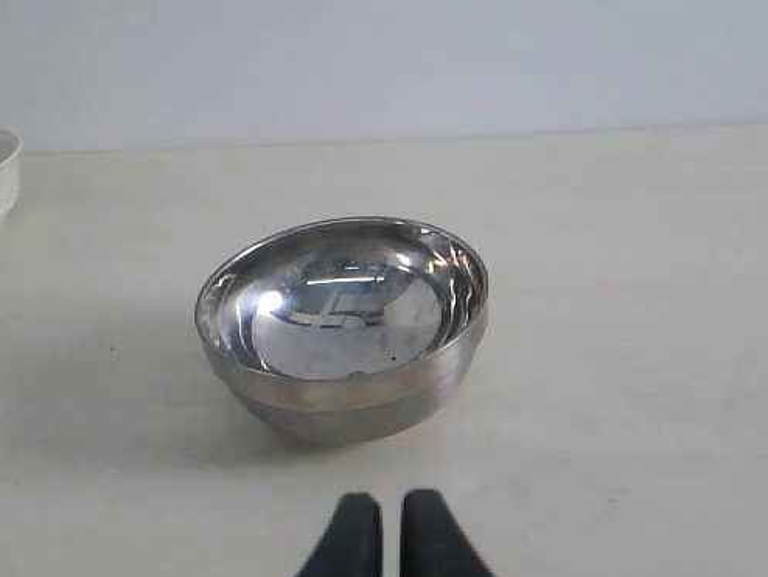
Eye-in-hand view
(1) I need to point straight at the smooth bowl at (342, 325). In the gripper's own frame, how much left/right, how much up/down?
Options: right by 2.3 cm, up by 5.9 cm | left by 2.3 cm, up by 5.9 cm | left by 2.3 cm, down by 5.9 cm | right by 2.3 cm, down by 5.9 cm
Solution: left by 2.3 cm, down by 5.9 cm
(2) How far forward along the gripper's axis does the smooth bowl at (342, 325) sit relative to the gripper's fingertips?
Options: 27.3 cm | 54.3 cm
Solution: 27.3 cm
